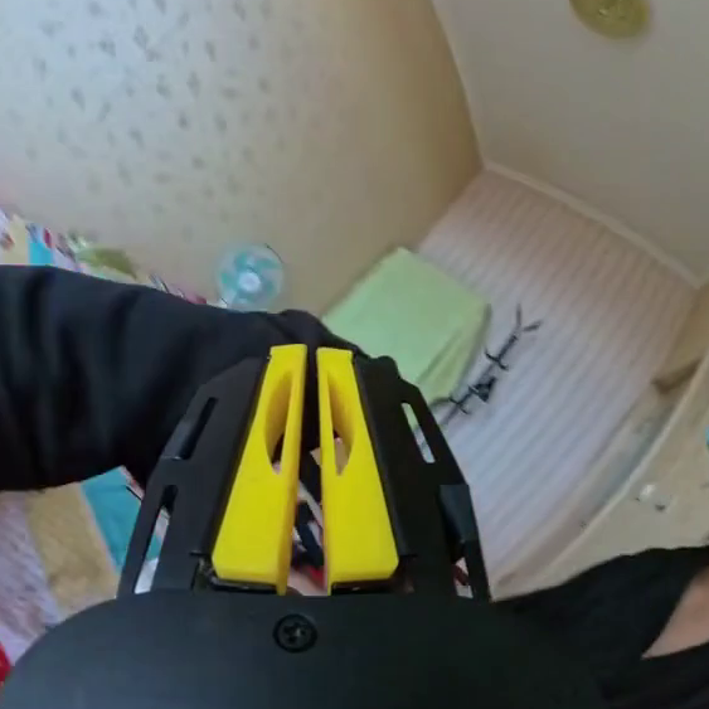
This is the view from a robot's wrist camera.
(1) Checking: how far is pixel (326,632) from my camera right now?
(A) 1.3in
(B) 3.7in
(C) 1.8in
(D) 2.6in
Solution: (C) 1.8in
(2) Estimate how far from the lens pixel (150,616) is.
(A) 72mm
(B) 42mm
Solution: (B) 42mm
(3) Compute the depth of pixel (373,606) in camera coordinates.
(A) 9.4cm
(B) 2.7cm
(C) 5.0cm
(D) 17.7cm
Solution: (C) 5.0cm
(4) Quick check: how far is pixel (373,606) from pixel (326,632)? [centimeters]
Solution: 0.9cm
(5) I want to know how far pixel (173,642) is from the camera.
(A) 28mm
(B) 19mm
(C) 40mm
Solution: (C) 40mm
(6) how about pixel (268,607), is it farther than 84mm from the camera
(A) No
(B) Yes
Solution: (A) No
